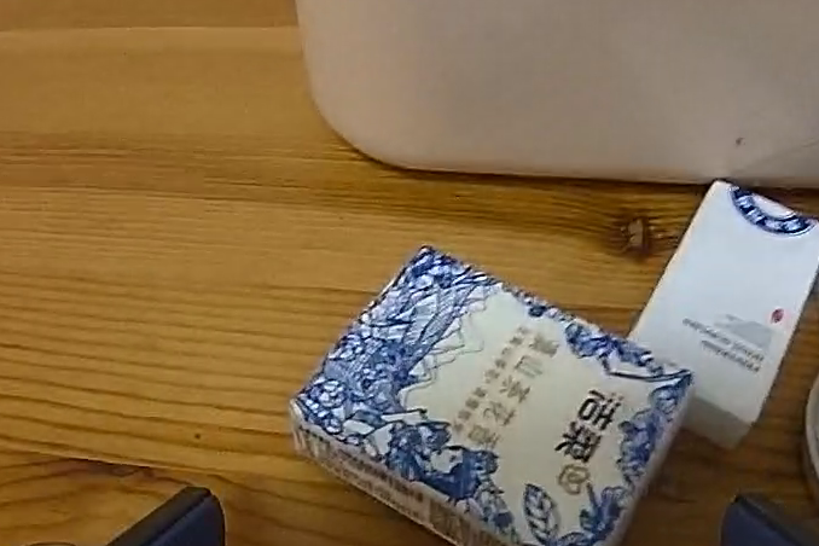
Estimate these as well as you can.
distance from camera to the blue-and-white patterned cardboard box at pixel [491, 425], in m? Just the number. 0.159
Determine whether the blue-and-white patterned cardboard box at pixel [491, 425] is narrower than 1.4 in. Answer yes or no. no
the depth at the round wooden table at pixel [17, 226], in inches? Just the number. 8.4
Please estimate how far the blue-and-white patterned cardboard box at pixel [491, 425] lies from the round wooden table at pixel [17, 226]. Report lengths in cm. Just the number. 13.8
